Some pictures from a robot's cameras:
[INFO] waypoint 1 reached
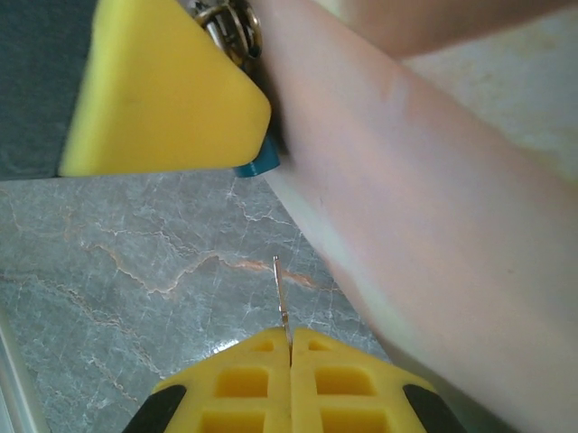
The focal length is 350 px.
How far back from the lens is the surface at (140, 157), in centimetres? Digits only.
6.1

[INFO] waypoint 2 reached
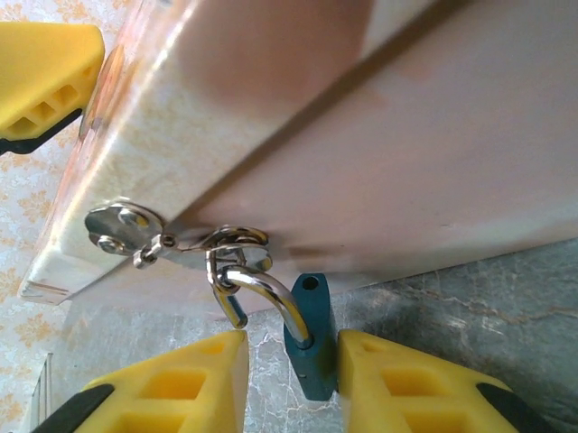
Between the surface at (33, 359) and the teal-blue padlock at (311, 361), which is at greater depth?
surface at (33, 359)

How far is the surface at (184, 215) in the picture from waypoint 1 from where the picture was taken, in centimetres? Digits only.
25.3

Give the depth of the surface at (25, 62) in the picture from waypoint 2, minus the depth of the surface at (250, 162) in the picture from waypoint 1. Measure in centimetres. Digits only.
7.1

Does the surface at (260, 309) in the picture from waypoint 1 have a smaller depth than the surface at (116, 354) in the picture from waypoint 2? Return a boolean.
true

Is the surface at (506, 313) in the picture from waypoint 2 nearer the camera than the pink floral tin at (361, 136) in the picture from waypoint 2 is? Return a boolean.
false

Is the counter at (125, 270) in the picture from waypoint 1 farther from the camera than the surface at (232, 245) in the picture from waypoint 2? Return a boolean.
true

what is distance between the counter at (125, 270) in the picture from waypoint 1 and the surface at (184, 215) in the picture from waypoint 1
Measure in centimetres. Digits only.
6.2

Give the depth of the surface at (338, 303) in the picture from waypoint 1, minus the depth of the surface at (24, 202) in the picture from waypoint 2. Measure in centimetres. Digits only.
-42.4

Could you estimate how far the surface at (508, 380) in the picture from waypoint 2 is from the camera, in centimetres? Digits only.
7.6

